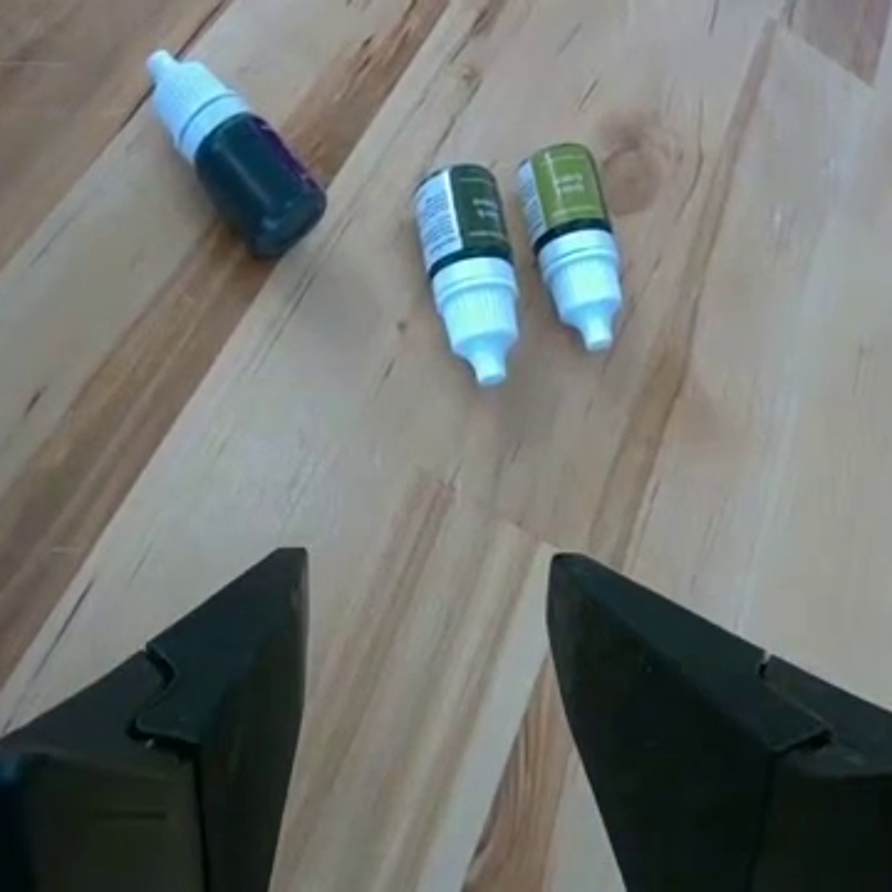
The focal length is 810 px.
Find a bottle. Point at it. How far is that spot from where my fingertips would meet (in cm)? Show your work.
Where the fingertips would meet: at (445, 593), depth ≈ 11.0 cm
Bottle: at (268, 196), depth ≈ 16.6 cm
Forward = object depth - fingertip depth = 16.6 - 11.0 = 5.6 cm
Right of the fingertips ≈ -3.1 cm
Down from the fingertips ≈ -7.2 cm
Total distance = sqrt(forward^2 + right^2 + down^2) = sqrt(5.6^2 + (-3.1)^2 + (-7.2)^2) = 9.6 cm
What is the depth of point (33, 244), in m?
0.16
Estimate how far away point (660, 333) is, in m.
0.21
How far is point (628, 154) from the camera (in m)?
0.22
